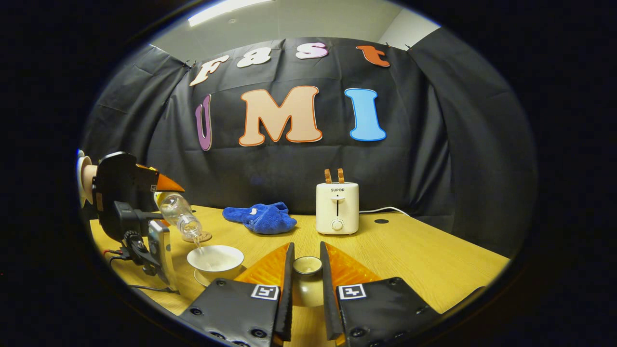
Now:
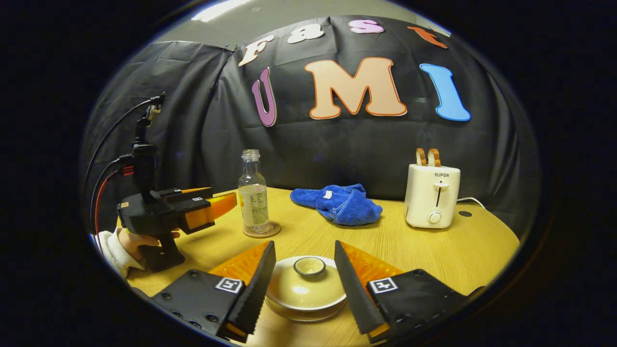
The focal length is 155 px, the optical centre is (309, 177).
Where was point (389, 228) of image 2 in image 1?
[301, 236]
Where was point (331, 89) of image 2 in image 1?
[259, 118]
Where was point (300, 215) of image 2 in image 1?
[229, 228]
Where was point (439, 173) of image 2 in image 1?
[335, 188]
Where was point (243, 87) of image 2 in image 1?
[188, 109]
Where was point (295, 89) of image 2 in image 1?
[231, 115]
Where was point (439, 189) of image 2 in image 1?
[337, 201]
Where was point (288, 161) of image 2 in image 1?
[220, 182]
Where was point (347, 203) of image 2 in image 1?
[262, 216]
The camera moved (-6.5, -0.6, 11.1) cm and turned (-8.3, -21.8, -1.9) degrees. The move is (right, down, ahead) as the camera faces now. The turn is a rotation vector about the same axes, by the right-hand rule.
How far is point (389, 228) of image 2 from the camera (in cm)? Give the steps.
Same point in image 1: (301, 236)
Lens distortion: too large to triangulate
Estimated depth ≈ 34.0 cm
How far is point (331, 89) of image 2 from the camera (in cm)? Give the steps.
Same point in image 1: (259, 118)
Lens distortion: too large to triangulate
Estimated depth ≈ 55.7 cm
